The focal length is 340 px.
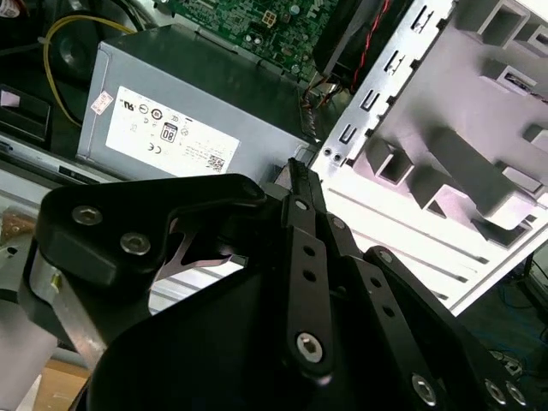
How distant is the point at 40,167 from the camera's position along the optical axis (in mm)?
219

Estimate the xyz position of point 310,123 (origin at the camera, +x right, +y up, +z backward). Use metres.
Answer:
(0.027, 0.058, -0.245)

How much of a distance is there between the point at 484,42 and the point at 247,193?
0.307 m

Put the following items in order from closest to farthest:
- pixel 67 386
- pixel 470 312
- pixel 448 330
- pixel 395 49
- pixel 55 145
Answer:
1. pixel 448 330
2. pixel 395 49
3. pixel 55 145
4. pixel 67 386
5. pixel 470 312

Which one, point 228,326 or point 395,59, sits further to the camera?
point 395,59

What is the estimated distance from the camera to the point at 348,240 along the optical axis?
0.388 feet

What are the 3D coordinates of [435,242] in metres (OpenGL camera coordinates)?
(0.214, -0.052, -0.445)

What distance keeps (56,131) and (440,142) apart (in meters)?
0.355

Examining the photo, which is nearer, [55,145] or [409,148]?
[55,145]

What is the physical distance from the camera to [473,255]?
0.455 m

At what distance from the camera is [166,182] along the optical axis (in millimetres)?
99

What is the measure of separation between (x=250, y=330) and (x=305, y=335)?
12 millimetres

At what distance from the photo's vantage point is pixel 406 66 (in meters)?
0.172

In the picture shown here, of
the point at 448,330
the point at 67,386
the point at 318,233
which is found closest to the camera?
the point at 448,330

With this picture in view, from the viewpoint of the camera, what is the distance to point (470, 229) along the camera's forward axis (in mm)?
431

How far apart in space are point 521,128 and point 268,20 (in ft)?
0.931

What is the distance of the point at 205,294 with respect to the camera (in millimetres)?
75

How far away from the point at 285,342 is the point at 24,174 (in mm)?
232

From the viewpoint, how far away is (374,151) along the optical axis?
366mm

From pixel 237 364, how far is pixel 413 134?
35.4 cm

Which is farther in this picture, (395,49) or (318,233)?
(395,49)

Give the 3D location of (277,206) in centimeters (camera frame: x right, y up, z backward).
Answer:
(0.2, -0.1, -12.3)

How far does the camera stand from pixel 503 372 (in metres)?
0.085
